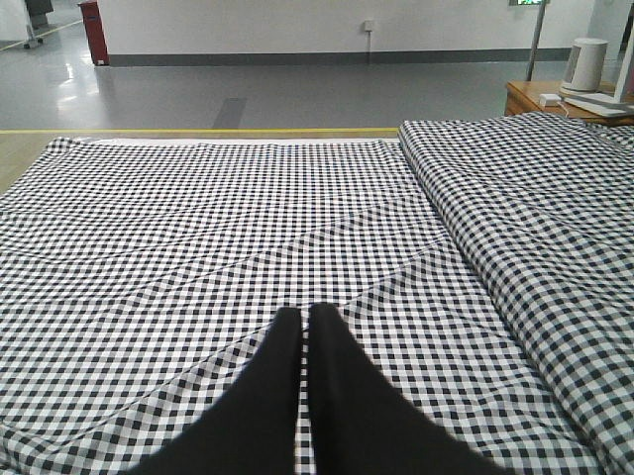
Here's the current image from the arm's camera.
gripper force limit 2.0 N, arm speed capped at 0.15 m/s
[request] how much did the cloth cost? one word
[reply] Unknown
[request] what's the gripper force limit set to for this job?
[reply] 2.0 N
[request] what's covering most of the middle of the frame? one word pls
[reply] Cloth
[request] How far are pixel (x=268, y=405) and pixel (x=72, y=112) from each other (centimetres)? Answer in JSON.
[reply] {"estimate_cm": 392.7}
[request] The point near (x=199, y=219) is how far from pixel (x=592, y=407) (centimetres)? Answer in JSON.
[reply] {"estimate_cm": 78.4}
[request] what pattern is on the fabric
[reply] small black and white checks
